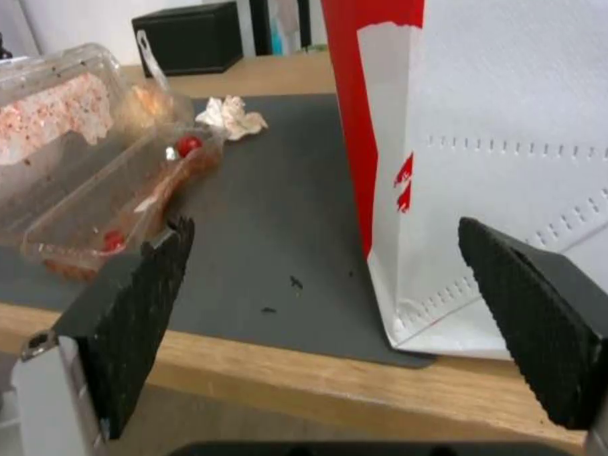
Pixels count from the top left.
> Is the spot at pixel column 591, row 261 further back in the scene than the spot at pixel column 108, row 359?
yes
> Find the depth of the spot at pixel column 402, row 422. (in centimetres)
17.7
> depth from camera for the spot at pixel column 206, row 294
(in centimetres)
24.1
